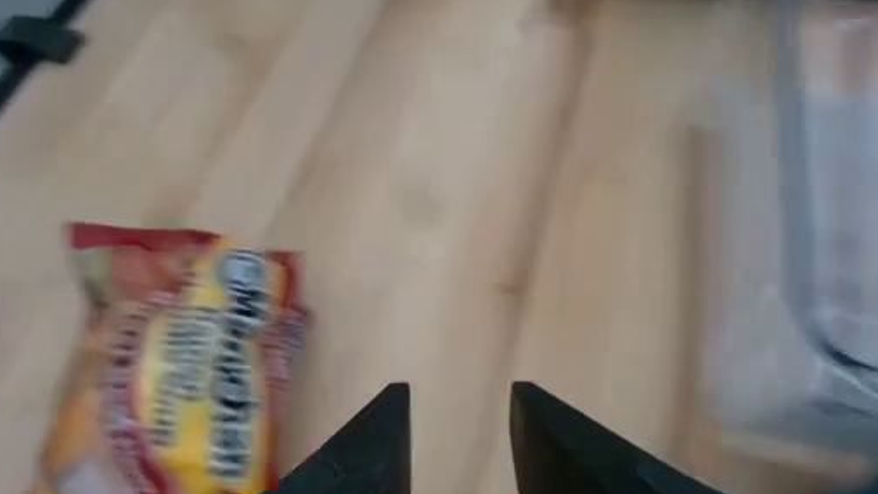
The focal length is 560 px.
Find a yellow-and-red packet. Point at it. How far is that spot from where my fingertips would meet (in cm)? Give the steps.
Where the fingertips would meet: at (471, 401), depth ≈ 10.9 cm
Yellow-and-red packet: at (161, 444), depth ≈ 20.0 cm
Forward = object depth − fingertip depth = 20.0 − 10.9 = 9.1 cm
Right of the fingertips ≈ -10.2 cm
Down from the fingertips ≈ 3.1 cm
Total distance = √(forward² + right² + down²) = √(9.1² + (-10.2)² + 3.1²) = 14.0 cm
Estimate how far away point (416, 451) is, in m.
0.236
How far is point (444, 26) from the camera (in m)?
0.342
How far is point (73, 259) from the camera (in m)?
0.270
